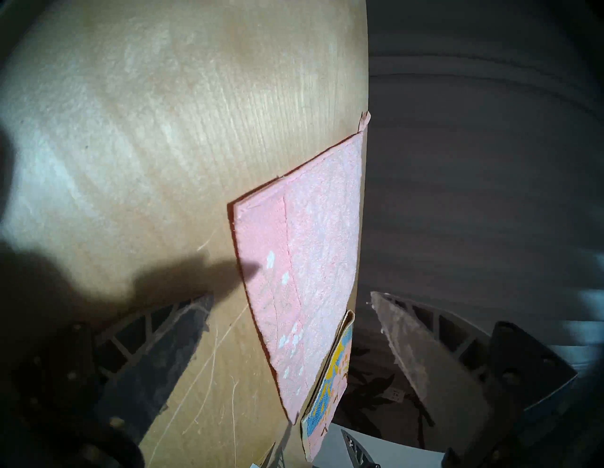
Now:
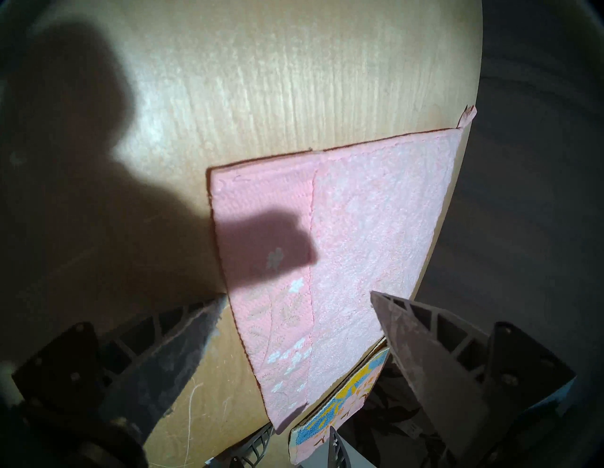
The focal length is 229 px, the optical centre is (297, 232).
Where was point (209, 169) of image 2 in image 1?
[229, 204]
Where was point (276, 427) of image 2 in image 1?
[290, 417]
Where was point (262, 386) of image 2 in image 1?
[277, 372]
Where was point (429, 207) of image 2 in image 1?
[352, 197]
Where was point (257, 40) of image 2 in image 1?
[243, 110]
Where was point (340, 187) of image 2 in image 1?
[299, 197]
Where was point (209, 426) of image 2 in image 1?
[247, 426]
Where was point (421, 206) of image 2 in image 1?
[347, 198]
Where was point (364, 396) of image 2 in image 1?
[345, 376]
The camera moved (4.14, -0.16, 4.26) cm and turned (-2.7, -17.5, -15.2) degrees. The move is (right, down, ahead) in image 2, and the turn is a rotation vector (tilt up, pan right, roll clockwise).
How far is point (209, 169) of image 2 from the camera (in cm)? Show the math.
Match in image 1: (229, 204)
Lens distortion: small
With the camera's turn undone = (229, 204) rotated by (2.7, 17.5, 15.2) degrees = (311, 187)
Shift in x = 311 - 209 = 102 px
Pixels from centre = 311 - 297 = 14 px
Depth = (focal length * move right - pixels from centre * move ahead) / shift = (229 * 4.14 - 14 * 4.26) / 102 = (948.06 - 59.64) / 102 = 888.42 / 102 = 8.7 cm
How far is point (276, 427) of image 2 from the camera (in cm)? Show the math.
Match in image 1: (290, 417)
Lens distortion: too large to triangulate
Depth by eye: about 25.4 cm
